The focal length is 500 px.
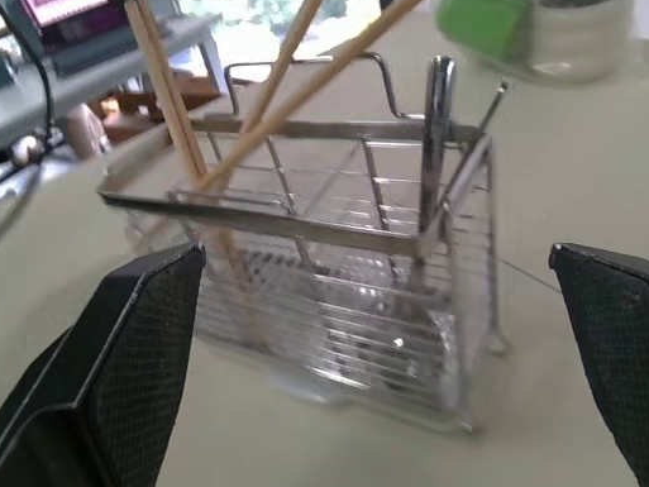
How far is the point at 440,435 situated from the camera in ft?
0.933

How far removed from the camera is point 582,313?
0.306ft

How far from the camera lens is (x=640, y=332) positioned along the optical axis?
76mm

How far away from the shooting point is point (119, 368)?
6.3cm

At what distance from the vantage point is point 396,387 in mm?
296

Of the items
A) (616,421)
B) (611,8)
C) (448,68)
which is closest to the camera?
(616,421)

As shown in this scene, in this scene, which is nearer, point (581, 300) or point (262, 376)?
point (581, 300)

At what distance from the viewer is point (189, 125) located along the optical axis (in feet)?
1.077

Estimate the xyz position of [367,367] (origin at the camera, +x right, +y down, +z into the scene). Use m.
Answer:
(0.025, 0.073, 0.298)

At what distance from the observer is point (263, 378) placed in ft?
1.152

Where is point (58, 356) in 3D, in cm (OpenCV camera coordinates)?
(-3.3, 1.4, 6.1)

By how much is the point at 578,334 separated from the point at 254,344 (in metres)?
0.271

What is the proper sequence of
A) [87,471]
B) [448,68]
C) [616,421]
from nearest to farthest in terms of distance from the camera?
[87,471], [616,421], [448,68]

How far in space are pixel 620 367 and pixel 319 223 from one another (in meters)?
0.133

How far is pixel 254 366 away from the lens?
14.16 inches

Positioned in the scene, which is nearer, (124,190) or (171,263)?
(171,263)

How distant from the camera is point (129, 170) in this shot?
0.285 m

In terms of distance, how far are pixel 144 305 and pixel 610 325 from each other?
7.5 centimetres

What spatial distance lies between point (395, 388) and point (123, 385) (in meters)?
0.252

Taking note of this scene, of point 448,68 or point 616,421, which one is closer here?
point 616,421

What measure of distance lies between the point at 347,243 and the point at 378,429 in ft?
0.494

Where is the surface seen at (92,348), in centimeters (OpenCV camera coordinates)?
(-2.9, 1.3, 6.2)
